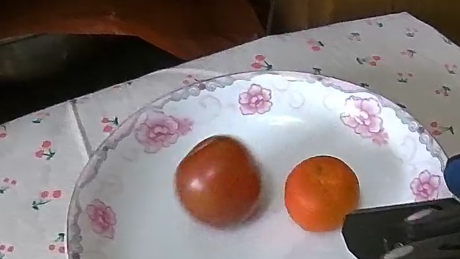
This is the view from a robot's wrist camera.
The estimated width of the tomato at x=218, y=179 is 3.9 cm.
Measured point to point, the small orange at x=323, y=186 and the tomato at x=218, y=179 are 4.7 cm apart.
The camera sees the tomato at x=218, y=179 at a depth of 22.7 cm.
